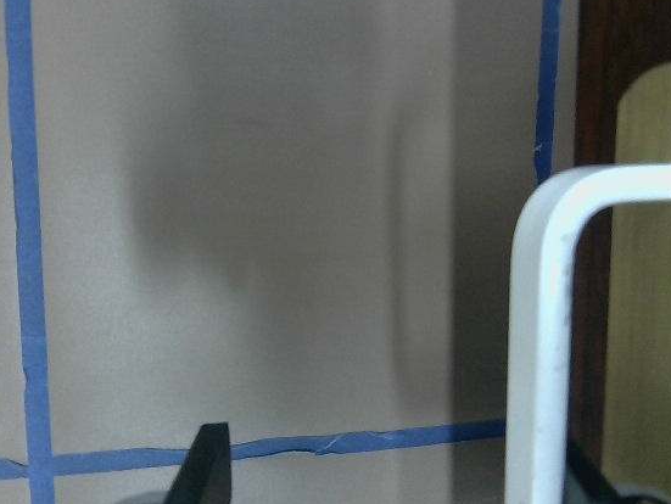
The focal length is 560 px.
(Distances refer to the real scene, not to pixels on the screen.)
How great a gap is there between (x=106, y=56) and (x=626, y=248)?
210 millimetres

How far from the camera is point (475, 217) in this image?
0.283 meters

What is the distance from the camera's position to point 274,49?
9.85 inches

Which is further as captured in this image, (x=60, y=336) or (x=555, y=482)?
(x=60, y=336)

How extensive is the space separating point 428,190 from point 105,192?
149 millimetres

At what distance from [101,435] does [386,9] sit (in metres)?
0.235

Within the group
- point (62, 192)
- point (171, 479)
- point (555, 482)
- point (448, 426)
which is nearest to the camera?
point (555, 482)

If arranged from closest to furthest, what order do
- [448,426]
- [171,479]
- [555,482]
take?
[555,482]
[171,479]
[448,426]

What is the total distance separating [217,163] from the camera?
25.2 cm

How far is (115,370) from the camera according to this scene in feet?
0.839

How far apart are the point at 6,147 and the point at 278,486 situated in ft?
0.652

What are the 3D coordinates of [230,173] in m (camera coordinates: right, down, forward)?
(-0.047, -0.036, 0.254)

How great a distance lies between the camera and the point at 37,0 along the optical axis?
227mm

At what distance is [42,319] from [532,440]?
0.686 feet

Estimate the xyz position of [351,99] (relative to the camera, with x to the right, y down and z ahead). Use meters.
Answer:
(0.007, -0.071, 0.261)

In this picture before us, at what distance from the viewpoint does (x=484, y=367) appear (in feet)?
0.974

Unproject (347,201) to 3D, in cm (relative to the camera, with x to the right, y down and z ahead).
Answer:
(0.6, -2.4, 26.8)

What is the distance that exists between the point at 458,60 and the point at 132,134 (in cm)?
15.5

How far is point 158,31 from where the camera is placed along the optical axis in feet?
0.783

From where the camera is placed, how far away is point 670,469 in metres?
0.134

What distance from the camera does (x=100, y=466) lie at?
26.0 cm

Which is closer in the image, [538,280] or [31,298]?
[538,280]

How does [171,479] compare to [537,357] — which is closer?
[537,357]
